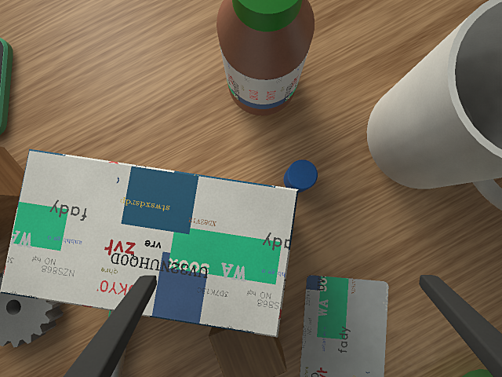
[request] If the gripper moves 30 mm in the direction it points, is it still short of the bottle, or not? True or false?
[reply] True
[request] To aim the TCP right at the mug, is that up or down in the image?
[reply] Up
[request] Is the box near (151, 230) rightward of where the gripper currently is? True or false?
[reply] False
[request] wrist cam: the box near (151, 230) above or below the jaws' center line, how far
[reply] Up 7 mm
